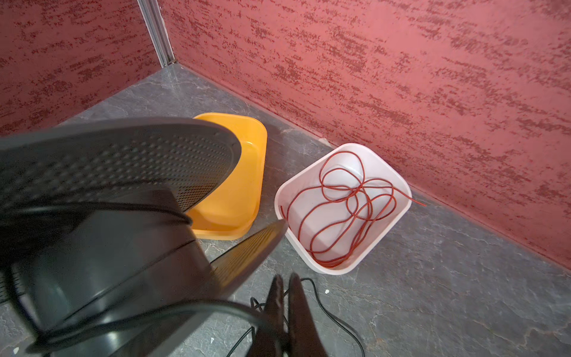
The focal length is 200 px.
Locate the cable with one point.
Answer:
(327, 311)

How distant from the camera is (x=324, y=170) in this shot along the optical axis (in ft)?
1.365

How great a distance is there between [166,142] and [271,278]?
0.984 ft

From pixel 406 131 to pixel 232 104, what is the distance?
0.425m

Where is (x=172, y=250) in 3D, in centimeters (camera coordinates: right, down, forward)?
(-6.1, 4.0, 11.2)

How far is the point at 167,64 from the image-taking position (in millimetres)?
650

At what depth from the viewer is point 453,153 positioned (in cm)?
38.4

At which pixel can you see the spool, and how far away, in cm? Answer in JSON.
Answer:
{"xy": [107, 247], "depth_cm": 9.4}

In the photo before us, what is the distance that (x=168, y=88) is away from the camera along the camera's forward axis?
1.831 ft

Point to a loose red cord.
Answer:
(359, 190)

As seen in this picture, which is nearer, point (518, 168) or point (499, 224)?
point (518, 168)

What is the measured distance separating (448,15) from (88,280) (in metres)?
0.435

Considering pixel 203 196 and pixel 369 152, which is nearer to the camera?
pixel 203 196

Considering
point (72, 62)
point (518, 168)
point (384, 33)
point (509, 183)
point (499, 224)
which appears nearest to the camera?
point (384, 33)

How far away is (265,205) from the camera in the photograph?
0.401 m

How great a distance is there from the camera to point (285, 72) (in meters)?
0.466

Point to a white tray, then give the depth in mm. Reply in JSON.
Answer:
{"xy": [399, 185], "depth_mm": 387}

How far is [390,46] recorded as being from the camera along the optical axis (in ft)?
1.072

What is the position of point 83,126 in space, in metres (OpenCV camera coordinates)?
(-0.062, -0.014, 0.063)

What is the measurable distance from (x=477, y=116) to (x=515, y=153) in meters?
0.089

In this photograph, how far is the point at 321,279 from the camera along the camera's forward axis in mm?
339
